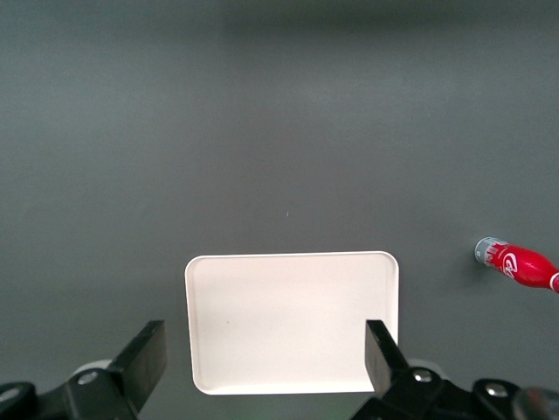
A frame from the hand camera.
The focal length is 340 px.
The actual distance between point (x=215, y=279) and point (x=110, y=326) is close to 0.214 meters.
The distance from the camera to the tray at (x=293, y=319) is 0.607 meters.
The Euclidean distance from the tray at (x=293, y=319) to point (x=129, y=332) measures 0.300 meters.
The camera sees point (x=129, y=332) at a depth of 0.611 meters.
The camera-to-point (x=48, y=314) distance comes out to 0.609 meters.
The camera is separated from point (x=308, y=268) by 0.598 meters.
